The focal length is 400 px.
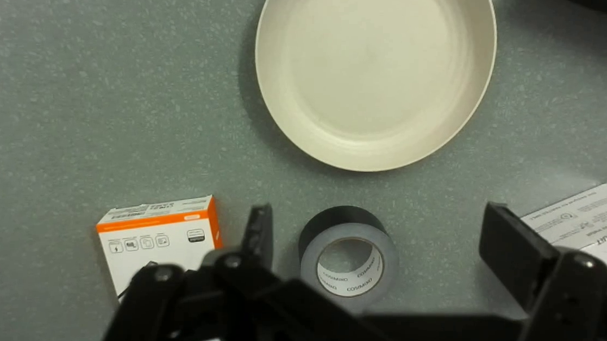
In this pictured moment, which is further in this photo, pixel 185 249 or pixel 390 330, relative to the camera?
pixel 185 249

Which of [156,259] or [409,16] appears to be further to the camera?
[156,259]

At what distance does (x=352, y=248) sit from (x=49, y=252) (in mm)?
392

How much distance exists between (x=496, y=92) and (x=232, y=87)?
0.305 meters

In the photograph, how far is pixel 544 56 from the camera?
45.5cm

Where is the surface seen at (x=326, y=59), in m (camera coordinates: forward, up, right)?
(0.443, 0.123, 0.025)

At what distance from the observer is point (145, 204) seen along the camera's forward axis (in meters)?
0.494

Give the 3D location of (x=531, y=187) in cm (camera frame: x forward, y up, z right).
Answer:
(50.3, -2.1, 28.5)

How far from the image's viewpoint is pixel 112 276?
0.474m

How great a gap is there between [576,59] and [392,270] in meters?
0.320

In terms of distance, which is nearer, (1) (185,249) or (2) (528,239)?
(2) (528,239)

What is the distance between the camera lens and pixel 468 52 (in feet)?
1.439

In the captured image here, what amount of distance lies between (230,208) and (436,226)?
0.264 metres

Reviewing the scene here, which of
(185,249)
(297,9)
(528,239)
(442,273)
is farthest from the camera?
(442,273)

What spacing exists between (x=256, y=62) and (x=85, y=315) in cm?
41.8

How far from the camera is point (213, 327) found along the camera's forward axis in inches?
4.54

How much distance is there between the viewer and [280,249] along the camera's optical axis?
1.694ft

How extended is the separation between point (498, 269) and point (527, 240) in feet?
0.077

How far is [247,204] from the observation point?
49.6cm

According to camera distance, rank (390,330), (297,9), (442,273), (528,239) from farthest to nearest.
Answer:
(442,273) → (297,9) → (528,239) → (390,330)

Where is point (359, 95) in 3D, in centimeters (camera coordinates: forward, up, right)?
(45.7, 8.6, 6.4)

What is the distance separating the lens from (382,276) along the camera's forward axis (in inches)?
18.78

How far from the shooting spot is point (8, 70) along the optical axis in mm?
439
